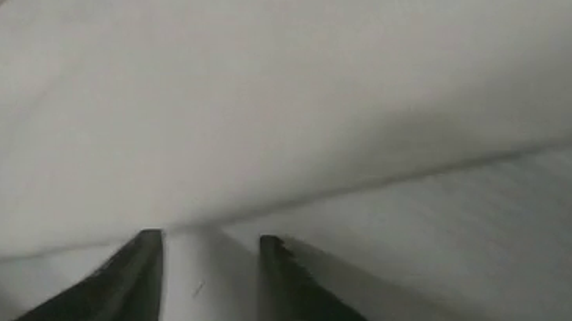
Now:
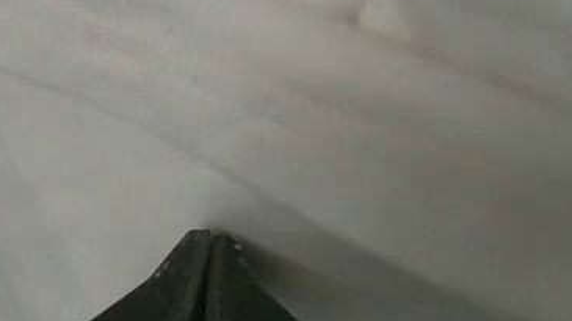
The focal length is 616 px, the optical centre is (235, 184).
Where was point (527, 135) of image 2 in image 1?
out of view
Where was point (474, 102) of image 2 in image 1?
out of view
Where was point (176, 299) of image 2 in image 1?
on the gripper
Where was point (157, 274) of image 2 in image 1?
on the gripper
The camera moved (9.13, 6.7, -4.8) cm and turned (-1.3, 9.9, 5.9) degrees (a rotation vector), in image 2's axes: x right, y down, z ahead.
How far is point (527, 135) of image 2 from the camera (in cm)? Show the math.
Same point in image 1: out of view, so can't triangulate
Depth ≈ 12.0 cm
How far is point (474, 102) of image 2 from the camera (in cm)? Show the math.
Same point in image 1: out of view, so can't triangulate
Depth ≈ 12.3 cm
